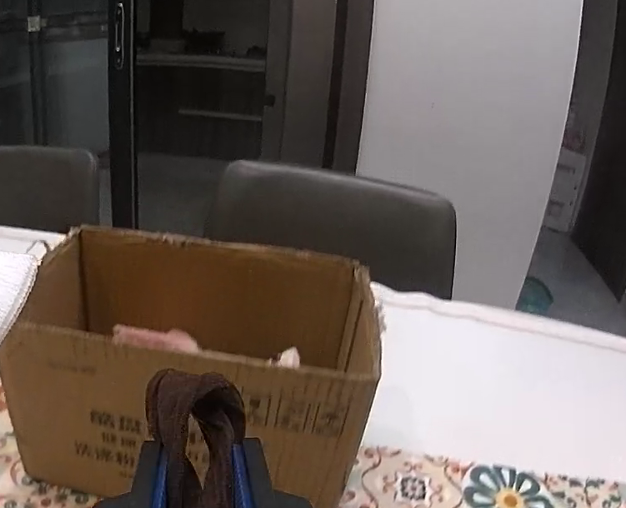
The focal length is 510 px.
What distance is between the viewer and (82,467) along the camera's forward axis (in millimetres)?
304

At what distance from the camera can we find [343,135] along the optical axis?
1440 millimetres

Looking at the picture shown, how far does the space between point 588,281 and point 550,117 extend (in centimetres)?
183.6

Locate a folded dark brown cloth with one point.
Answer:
(202,470)

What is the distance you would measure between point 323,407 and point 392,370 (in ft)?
0.912

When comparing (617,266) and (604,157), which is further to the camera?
(604,157)

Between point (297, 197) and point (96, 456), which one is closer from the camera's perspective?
point (96, 456)

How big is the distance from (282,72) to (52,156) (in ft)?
3.374

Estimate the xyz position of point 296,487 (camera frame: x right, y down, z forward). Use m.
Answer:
(-0.006, 0.145, 0.298)

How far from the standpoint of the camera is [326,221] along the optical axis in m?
0.753

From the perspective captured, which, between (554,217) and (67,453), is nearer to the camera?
(67,453)

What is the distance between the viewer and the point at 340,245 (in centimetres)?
75.0

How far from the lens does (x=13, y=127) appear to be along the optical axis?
1639mm

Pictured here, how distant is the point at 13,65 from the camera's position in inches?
60.22

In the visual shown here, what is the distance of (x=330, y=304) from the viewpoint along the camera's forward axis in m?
0.406

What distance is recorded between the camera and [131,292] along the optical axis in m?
0.406

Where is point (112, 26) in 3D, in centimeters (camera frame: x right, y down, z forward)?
(-58.5, -74.0, 142.1)

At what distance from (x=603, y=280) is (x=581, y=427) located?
111.98 inches
